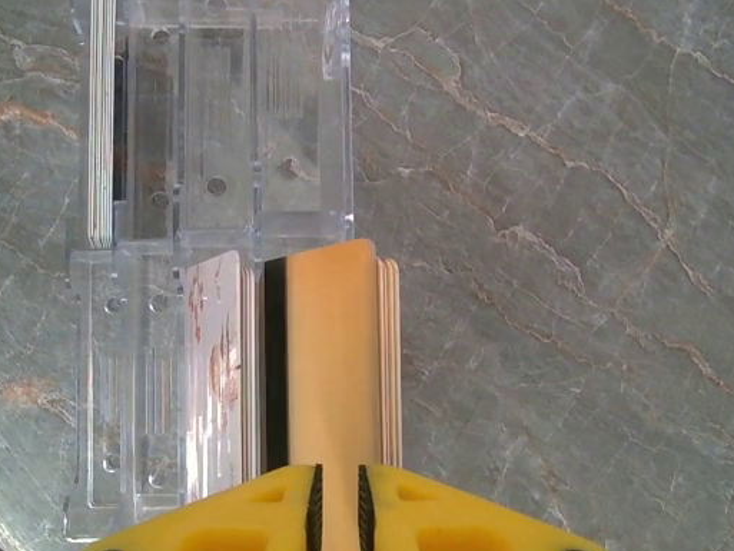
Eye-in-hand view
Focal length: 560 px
Where along the depth axis is the point at (20, 505), counting from the camera in cm?
=> approx. 21.0 cm
Compare the depth of the whitish flowered card at (212, 357) and the orange-tan card at (332, 357); which is closer to the camera?
=> the orange-tan card
What's the range from the camera to the point at (422, 60) in cm?
=> approx. 23.5 cm
